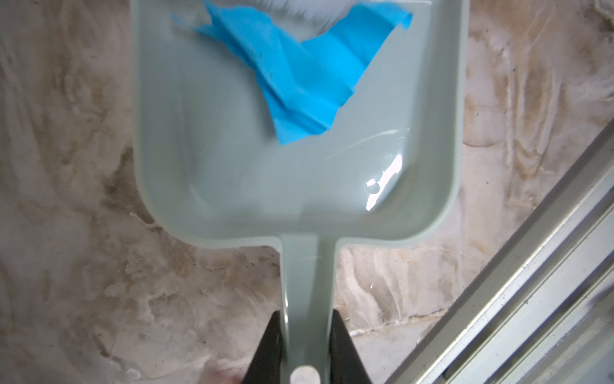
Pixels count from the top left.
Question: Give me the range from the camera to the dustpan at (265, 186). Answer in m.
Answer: 0.103 m

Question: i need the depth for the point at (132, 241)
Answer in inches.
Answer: 4.5 in

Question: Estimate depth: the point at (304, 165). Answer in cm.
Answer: 10.4 cm

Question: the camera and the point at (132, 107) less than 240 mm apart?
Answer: yes

